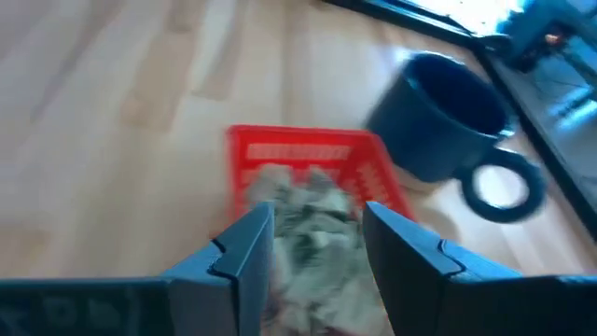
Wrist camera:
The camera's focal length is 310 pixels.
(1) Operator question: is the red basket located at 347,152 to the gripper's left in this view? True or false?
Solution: false
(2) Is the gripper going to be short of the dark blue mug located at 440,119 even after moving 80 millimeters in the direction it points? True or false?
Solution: true
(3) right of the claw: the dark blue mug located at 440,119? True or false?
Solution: true
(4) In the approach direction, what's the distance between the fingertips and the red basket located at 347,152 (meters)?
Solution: 0.122 meters
